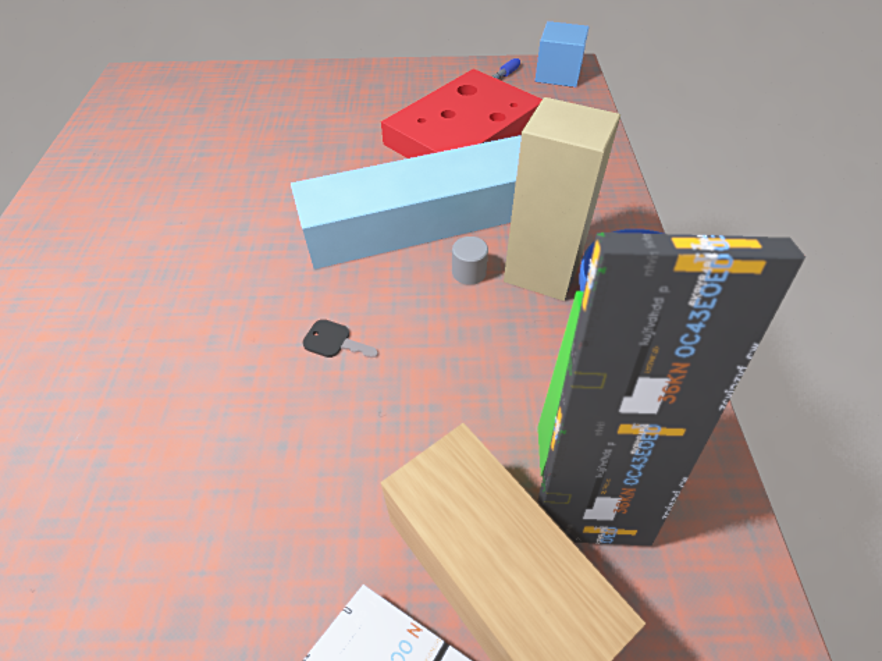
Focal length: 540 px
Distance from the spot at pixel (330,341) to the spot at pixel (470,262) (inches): 4.3
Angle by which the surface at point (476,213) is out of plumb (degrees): 0
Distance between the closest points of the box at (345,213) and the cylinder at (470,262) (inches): 1.1
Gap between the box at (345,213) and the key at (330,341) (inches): 2.0
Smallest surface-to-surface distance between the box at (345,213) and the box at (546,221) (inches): 1.1
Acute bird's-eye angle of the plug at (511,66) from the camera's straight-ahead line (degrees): 39
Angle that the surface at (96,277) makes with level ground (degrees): 0
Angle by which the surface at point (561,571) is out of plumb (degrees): 90
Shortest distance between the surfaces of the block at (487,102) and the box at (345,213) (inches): 0.3
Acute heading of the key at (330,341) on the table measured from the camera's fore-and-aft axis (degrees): 67
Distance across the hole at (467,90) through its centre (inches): 0.8
